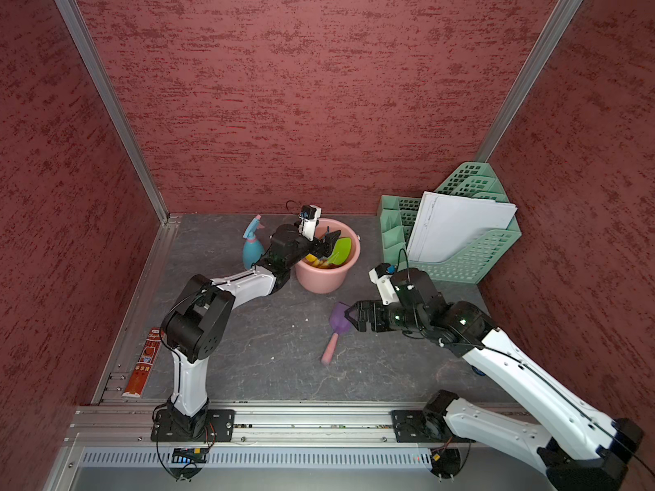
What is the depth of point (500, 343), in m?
0.47
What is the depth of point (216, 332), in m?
0.52
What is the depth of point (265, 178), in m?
1.12
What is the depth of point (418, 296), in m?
0.53
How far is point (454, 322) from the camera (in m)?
0.49
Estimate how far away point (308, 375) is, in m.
0.84
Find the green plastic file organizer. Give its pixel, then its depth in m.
(459, 233), 0.933 m
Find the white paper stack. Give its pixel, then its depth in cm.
(440, 226), 92.5 cm
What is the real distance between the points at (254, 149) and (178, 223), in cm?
46.8
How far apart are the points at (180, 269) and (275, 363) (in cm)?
48.1
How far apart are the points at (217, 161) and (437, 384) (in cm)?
99.4
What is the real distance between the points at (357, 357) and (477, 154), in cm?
80.4
